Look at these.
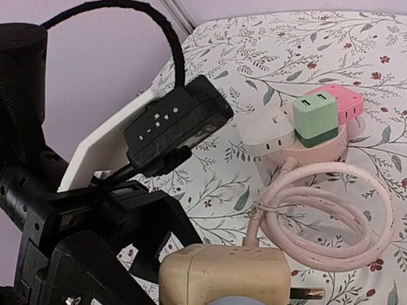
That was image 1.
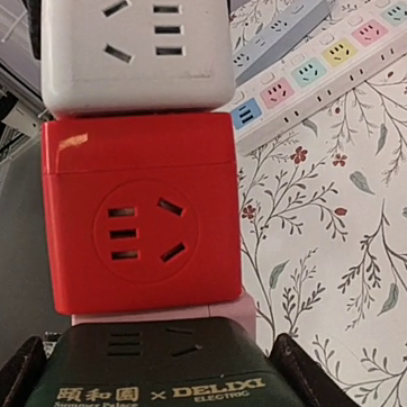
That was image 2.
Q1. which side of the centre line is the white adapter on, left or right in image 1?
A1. Right.

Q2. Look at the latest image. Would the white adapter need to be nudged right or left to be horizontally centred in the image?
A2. Right.

